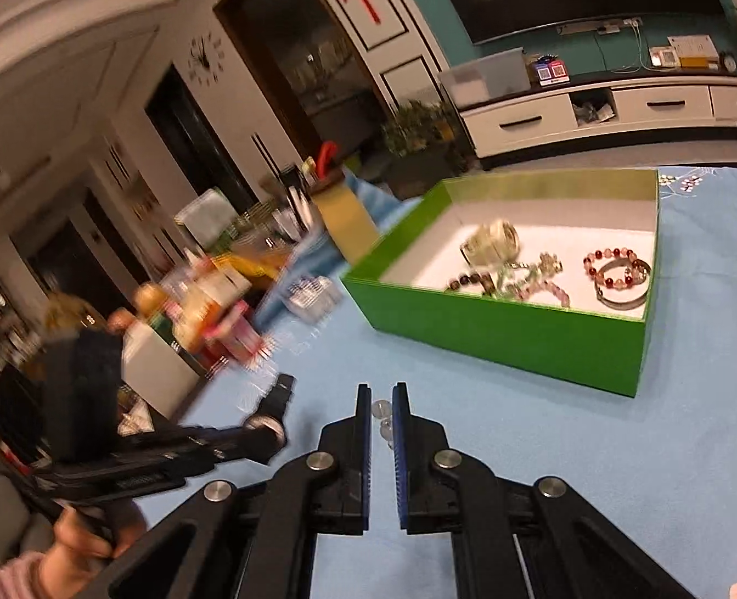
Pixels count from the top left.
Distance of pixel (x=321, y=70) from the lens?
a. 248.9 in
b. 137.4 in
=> b
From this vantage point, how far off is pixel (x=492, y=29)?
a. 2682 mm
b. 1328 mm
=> b
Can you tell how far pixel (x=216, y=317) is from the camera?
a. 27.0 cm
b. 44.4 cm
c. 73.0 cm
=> b
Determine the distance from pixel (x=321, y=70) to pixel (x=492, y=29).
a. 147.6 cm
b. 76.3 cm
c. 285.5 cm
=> c
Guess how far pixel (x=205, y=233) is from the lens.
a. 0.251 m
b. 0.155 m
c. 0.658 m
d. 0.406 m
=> c
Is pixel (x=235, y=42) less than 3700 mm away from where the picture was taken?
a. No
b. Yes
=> b
